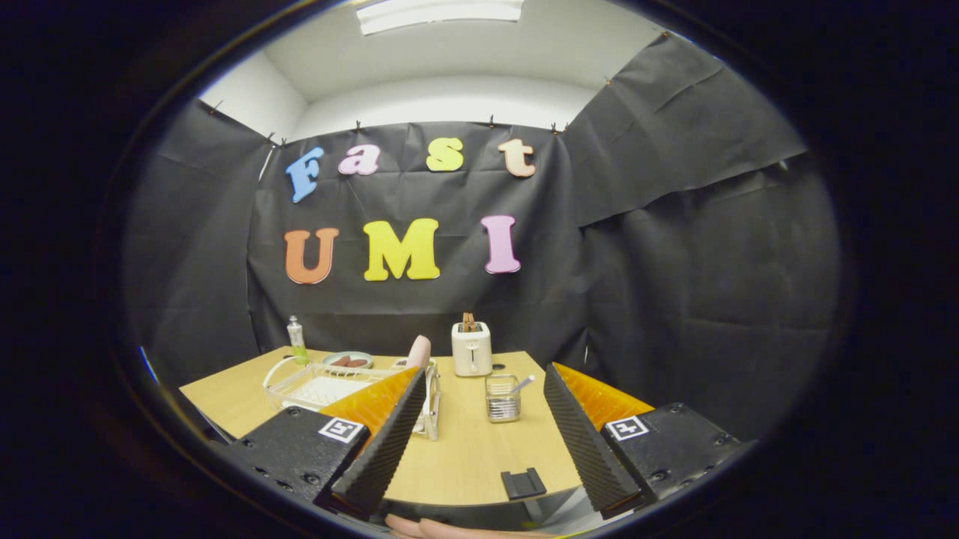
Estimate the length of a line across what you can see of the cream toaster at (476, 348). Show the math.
Physical span ≈ 11.8 cm
Edge pixels: (452, 350), (491, 348)
Span in the image = √((491 - 452)² + (350 - 348)²) = 39 px
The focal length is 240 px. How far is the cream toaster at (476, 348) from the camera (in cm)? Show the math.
Distance = focal length · physical span / span in the image = 240 · 11.8 / 39 = 72.6 cm
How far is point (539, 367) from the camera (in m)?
0.747
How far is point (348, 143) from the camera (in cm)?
97.5
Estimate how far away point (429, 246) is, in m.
1.039
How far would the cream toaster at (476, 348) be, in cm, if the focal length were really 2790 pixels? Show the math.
Distance = focal length · physical span / span in the image = 2790 · 11.8 / 39 = 844.2 cm
